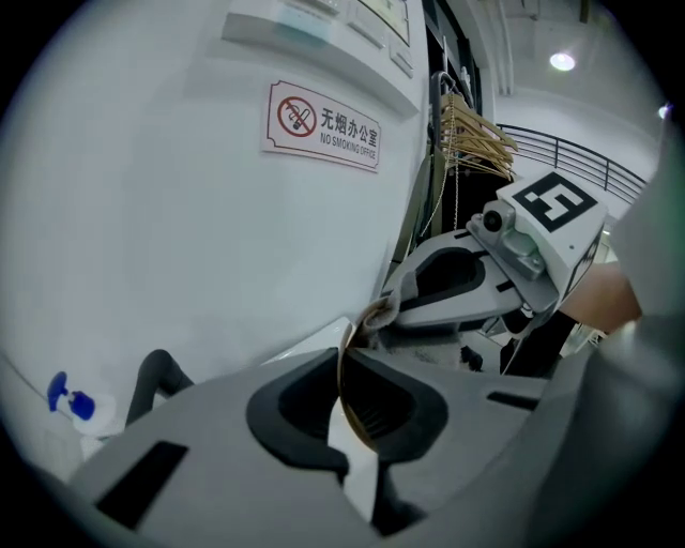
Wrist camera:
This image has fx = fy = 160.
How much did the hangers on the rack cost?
I can't tell what the hangers cost from a photo.

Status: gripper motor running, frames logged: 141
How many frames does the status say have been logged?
141 frames

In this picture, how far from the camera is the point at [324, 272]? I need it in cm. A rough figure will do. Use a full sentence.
Judging by eye, the point at [324, 272] is 34cm from the camera.

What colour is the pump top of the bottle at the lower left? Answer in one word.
Blue

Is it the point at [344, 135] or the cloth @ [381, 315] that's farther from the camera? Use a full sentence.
Between the point at [344, 135] and the cloth @ [381, 315], the object deeper in the scene is the point at [344, 135].

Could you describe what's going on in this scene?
A wide, fisheye view looks out over a grey gripper with dark jaws, and a second similar device with a black-and-white square marker is on the right. A thin, curved strip of something is between the jaws in front of a white wall with a sign on it. Behind them are a rack of hangers, a dark railing and ceiling lights.

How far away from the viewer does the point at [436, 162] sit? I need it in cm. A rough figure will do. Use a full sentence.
The point at [436, 162] lies at roughly 33cm from the camera.

